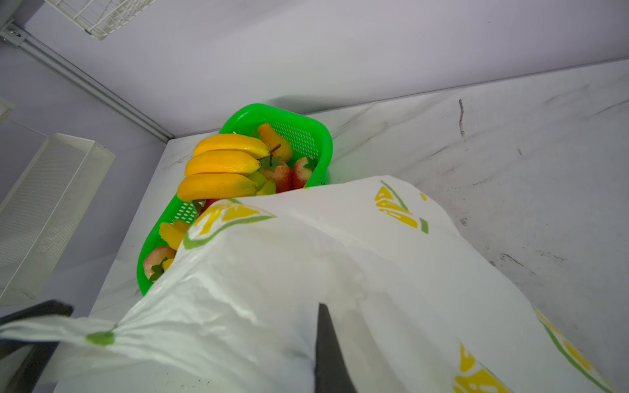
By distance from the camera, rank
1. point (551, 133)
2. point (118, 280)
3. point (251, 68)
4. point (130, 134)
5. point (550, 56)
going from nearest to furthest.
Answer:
point (551, 133) < point (550, 56) < point (251, 68) < point (118, 280) < point (130, 134)

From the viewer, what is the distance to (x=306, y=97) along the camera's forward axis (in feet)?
1.62

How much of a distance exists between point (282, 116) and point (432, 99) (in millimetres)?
266

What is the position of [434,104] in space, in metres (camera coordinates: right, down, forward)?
(0.216, -0.139, 0.384)

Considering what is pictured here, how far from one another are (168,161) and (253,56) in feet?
1.53

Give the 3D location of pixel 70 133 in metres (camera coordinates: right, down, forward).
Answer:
(-0.619, -0.136, 0.566)

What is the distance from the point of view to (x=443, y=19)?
1.028 ft

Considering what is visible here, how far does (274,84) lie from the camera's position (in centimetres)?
47.8

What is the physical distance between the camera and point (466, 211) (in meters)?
0.30

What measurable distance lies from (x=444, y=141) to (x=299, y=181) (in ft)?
0.79

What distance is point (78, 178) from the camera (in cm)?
47.6

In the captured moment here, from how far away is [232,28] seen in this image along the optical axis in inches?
15.37

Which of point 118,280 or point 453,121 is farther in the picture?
point 118,280

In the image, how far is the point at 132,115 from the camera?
67.5cm

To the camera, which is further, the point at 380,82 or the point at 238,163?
the point at 380,82

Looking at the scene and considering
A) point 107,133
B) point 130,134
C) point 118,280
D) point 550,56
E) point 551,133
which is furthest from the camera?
point 130,134

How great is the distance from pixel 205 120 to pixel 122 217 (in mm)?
371

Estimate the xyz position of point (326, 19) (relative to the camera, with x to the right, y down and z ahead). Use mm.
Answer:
(24, -249, 344)

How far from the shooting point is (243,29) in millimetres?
386

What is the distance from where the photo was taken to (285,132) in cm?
41.9

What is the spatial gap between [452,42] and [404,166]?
188mm

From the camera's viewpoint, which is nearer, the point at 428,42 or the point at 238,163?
the point at 238,163

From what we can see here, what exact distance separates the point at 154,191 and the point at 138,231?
4.54 inches
